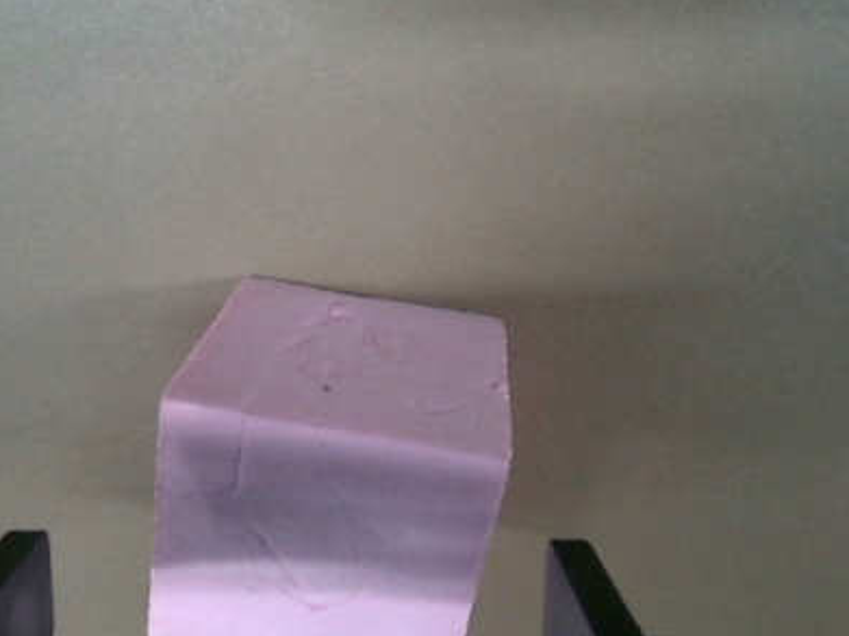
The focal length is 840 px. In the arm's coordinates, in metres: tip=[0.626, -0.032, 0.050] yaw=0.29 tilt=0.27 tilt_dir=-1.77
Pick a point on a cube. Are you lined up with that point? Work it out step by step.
Cube: pixel (331, 485)
Where the gripper would land: (299, 583)
Offset right in the image ≈ 0.008 m
Offset up in the image ≈ 0.024 m
Image right, in the arm's axes = (cos(yaw), sin(yaw)) = (cos(0.29), sin(0.29)) = (0.958, 0.286)
Image up, in the arm's axes = (-sin(yaw), cos(yaw)) = (-0.286, 0.958)
Move = offset right × image right + offset up × image up = 0.008 × (0.958, 0.286) + 0.024 × (-0.286, 0.958) = (0.001, 0.025) m
Target = tip + move = (0.626, -0.032) + (0.001, 0.025) = (0.627, -0.007) m
Length of the move = √(0.001² + 0.025²) = 0.025 m
Lined up (within 0.02 m)? 0.025 ≥ 0.02, so no
